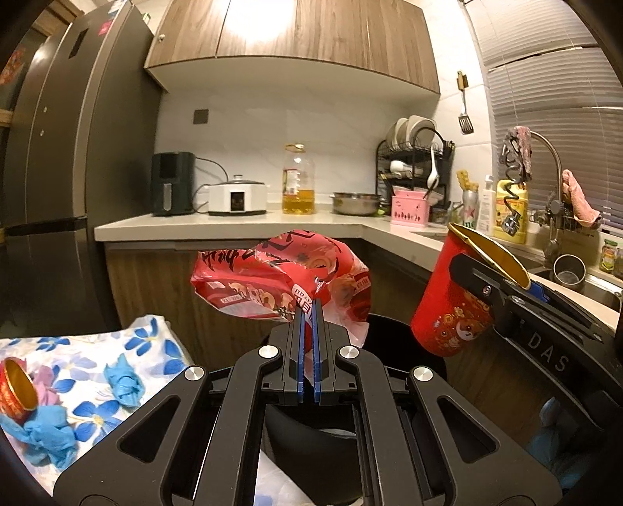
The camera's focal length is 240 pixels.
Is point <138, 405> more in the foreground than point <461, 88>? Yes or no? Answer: yes
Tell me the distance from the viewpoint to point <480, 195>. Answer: 81.6 cm
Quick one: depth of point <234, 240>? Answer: 73.9 cm
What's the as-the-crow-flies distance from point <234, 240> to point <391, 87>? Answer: 113.5 cm
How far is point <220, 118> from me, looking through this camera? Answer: 111.5 cm
